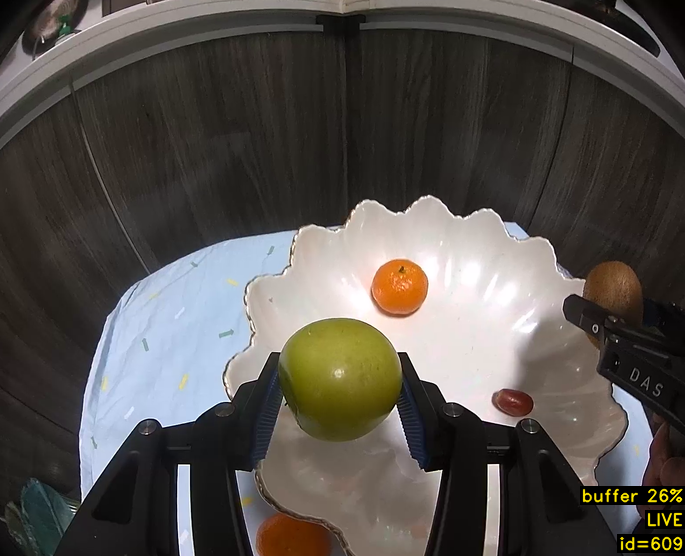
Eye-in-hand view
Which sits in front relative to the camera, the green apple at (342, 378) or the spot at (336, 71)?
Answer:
the green apple at (342, 378)
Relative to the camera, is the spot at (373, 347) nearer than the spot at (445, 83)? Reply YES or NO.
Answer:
YES
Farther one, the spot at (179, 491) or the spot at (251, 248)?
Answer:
the spot at (251, 248)
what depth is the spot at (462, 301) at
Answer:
approx. 23.4 cm
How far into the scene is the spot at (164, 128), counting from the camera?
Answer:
approx. 25.4 cm
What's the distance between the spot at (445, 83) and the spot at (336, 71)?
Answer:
approx. 20.8 cm
